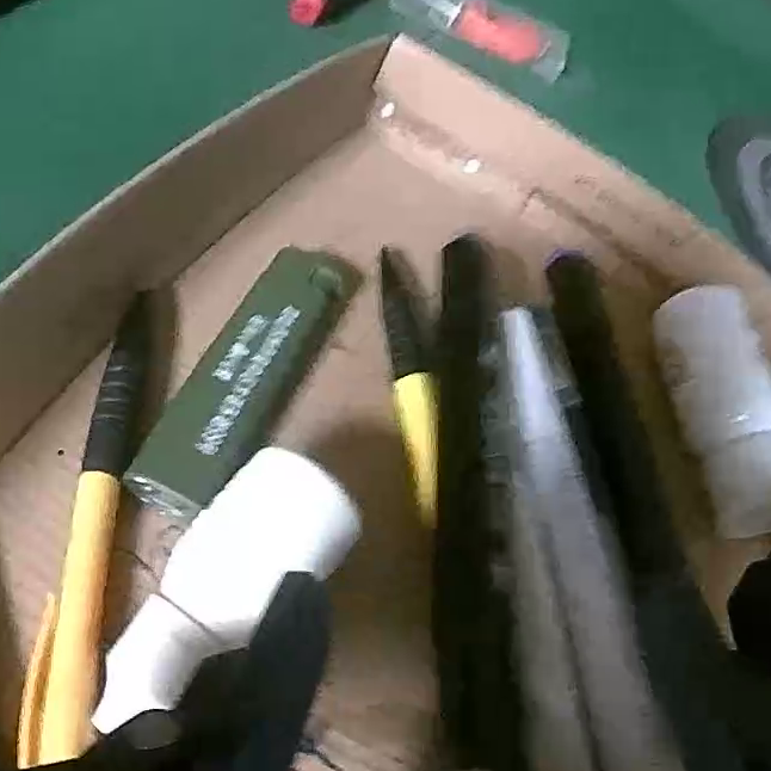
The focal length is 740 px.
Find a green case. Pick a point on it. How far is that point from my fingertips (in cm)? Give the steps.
Where the fingertips would meet: pixel (483, 589), depth ≈ 13.1 cm
Green case: pixel (248, 387), depth ≈ 15.6 cm
Ahead = object depth − fingertip depth = 15.6 − 13.1 = 2.5 cm
Right of the fingertips ≈ -5.2 cm
Down from the fingertips ≈ -3.7 cm
Straight-line distance = √(ahead² + right² + down²) = √(2.5² + (-5.2)² + (-3.7)²) = 6.9 cm
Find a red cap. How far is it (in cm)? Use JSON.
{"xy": [307, 6], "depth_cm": 26.8}
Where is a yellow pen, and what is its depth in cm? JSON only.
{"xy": [93, 516], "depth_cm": 12.8}
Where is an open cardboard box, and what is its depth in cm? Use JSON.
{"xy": [271, 111], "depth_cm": 18.6}
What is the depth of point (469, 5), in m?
0.32
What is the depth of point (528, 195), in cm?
25.2
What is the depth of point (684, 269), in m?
0.25
